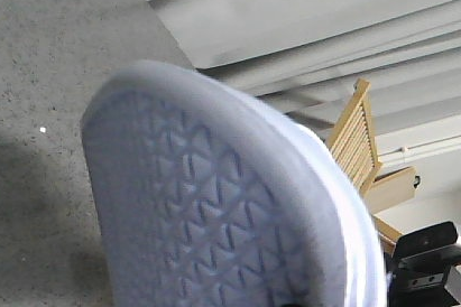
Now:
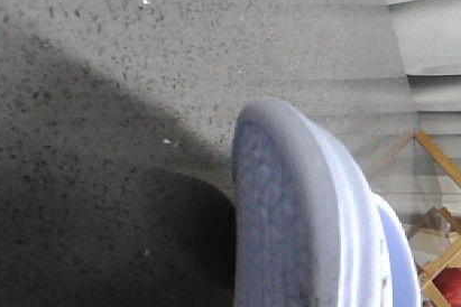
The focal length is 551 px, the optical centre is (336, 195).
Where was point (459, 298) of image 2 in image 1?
hidden
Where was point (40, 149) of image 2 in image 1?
out of view
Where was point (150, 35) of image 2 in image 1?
out of view
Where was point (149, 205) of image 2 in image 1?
out of view
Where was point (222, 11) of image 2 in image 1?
out of view
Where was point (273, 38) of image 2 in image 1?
out of view
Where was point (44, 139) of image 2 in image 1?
out of view
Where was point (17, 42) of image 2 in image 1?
out of view
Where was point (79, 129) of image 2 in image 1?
out of view
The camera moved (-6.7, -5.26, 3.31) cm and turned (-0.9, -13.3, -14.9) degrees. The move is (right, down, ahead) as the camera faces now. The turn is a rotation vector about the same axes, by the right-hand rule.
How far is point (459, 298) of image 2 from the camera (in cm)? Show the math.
Match in image 1: hidden, so can't triangulate
Depth by eye ~ 95.3 cm
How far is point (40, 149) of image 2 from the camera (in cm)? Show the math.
Match in image 1: out of view, so can't triangulate
Depth by eye ~ 18.8 cm
